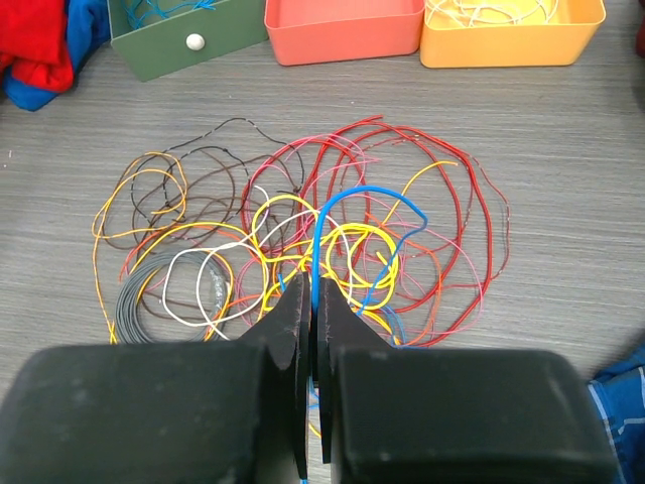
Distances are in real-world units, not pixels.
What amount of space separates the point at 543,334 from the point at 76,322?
46.4 centimetres

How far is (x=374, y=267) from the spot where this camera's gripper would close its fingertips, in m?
0.250

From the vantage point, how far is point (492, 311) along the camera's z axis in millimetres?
369

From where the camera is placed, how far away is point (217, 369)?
0.034 metres

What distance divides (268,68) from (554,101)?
13.47 inches

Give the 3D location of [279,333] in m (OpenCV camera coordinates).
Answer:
(-0.010, 0.021, 0.090)

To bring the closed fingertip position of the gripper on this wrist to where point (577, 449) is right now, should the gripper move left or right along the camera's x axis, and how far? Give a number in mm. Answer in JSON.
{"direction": "right", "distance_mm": 22}

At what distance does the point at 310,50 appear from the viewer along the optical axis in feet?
1.557

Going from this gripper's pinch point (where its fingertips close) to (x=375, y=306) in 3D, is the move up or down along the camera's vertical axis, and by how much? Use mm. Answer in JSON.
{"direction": "down", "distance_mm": 42}

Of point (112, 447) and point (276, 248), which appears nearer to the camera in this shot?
point (112, 447)

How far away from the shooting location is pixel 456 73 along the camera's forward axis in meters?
0.467

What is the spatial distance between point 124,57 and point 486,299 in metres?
0.498

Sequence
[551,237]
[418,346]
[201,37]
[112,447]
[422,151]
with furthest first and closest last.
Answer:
1. [201,37]
2. [422,151]
3. [551,237]
4. [418,346]
5. [112,447]

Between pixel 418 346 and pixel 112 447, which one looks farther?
pixel 418 346

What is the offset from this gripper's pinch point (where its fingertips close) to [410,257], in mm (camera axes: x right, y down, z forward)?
(89, -2, 246)

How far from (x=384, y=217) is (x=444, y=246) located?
68 millimetres

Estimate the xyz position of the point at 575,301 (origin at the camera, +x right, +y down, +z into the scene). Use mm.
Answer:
(234, 56, 363)

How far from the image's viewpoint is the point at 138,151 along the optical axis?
479 millimetres

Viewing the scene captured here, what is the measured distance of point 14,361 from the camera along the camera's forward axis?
1.326 feet

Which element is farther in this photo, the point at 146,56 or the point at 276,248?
the point at 146,56

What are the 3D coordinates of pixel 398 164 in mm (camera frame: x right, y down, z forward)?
(82, -84, 433)

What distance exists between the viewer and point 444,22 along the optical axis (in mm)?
487

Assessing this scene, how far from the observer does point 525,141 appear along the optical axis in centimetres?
42.6

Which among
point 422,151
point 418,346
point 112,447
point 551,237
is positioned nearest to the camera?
point 112,447

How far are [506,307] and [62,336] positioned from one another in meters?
0.447

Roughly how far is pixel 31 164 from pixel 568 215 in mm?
625

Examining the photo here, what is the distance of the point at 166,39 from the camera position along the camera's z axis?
18.65 inches
